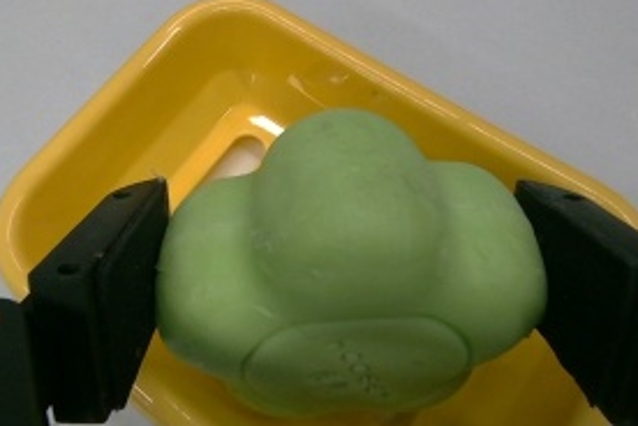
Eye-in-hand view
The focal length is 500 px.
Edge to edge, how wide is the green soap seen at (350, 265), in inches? Approx. 2.2 inches
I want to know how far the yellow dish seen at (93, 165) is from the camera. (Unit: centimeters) Approx. 12.7 centimeters
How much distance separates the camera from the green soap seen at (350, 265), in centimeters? Approx. 6.3 centimeters
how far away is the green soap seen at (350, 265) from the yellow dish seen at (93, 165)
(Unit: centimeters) Approx. 8.8 centimeters
